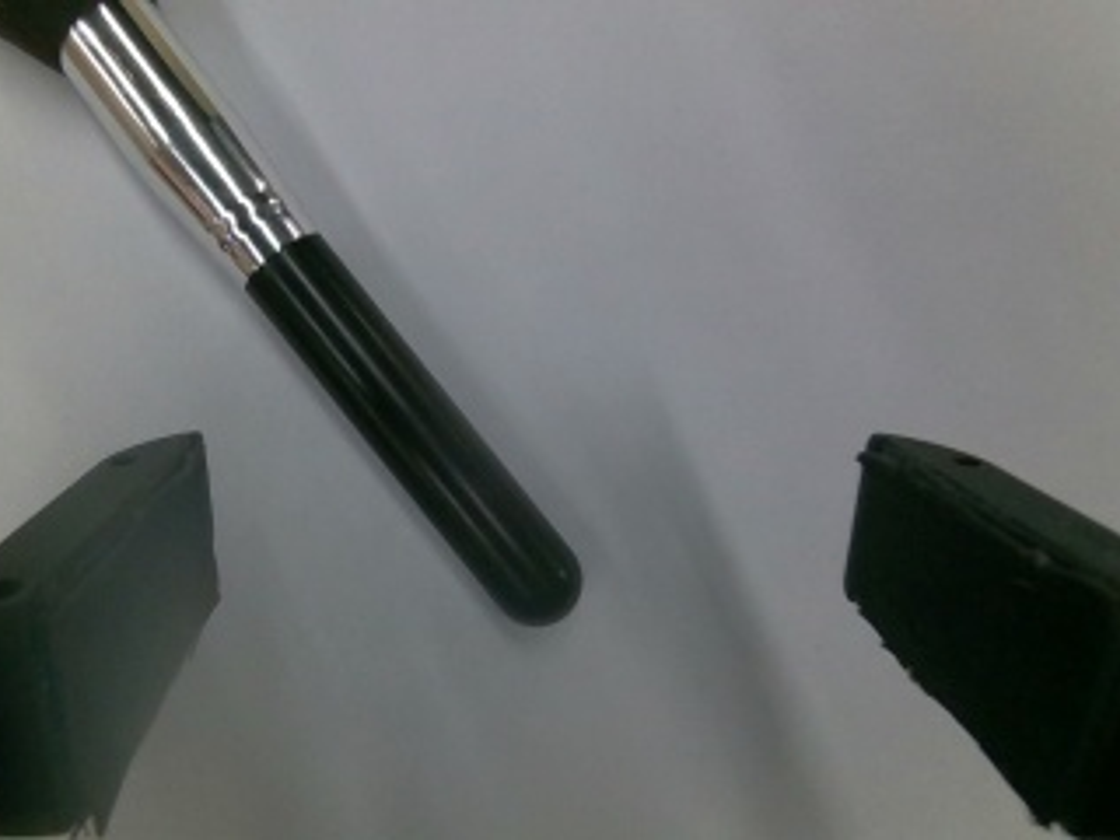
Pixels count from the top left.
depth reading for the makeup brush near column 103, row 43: 12.6 cm
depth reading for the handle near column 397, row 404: 13.1 cm
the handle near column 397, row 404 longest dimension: 7.9 cm
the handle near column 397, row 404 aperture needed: 1.5 cm
